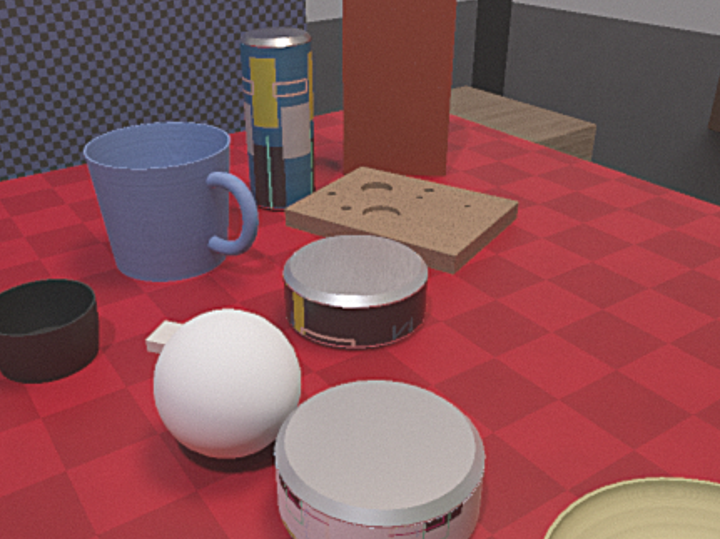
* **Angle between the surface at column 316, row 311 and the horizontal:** 90°
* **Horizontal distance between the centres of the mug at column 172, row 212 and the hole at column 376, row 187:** 17.2 centimeters
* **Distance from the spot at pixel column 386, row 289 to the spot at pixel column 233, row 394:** 13.1 centimeters
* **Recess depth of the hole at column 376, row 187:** 0.5 centimeters
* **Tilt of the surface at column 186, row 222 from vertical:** 6°
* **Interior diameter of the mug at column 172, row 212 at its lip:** 9.3 centimeters
